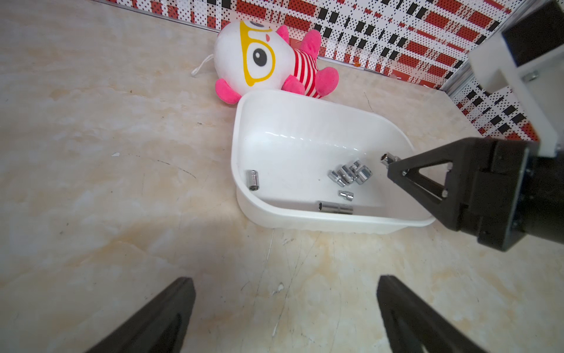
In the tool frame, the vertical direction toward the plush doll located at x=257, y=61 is up.
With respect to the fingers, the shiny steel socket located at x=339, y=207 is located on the right.
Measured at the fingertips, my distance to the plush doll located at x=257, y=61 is 27 centimetres.
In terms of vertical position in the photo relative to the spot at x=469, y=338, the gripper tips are further up.
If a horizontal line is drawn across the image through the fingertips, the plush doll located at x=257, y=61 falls above it.
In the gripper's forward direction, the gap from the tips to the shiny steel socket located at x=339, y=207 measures 15 centimetres.
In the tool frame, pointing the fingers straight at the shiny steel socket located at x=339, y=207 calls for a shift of 7 centimetres to the right and 7 centimetres down.
